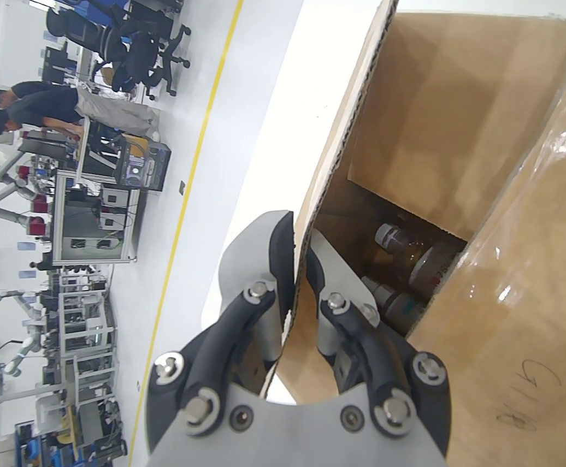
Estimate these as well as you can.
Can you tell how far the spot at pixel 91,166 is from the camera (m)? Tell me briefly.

Roughly 2.73 m.

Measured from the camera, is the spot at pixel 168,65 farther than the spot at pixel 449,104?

Yep.

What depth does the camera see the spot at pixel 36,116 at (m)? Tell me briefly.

That's 2.34 m.

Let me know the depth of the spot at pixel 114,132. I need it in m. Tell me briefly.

Depth: 2.79 m.

